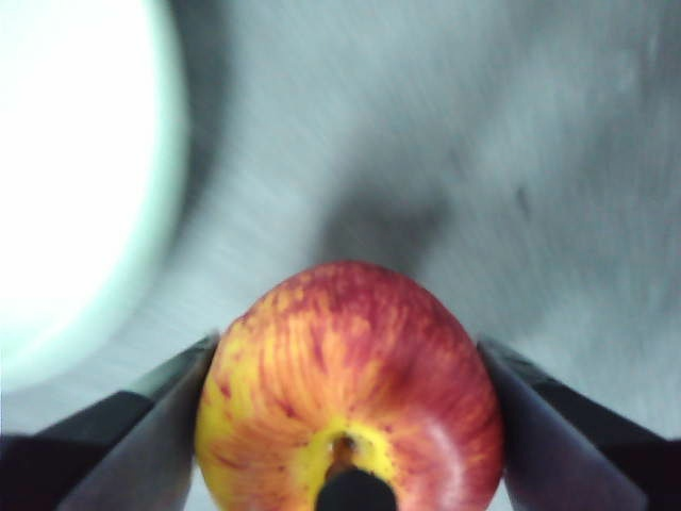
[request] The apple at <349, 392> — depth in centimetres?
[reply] Roughly 9.0 cm.
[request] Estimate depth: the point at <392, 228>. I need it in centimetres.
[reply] About 16.8 cm.
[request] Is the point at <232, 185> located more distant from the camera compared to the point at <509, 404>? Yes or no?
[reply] Yes.
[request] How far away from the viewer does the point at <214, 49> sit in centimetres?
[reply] Close to 16.2 cm.
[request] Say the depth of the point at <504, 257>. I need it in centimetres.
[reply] Looks like 16.6 cm.
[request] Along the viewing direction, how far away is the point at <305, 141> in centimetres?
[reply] Roughly 16.5 cm from the viewpoint.
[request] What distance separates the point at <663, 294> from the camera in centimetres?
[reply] 16.4 cm, roughly.
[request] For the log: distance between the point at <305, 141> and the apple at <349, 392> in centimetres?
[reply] approx 10.0 cm
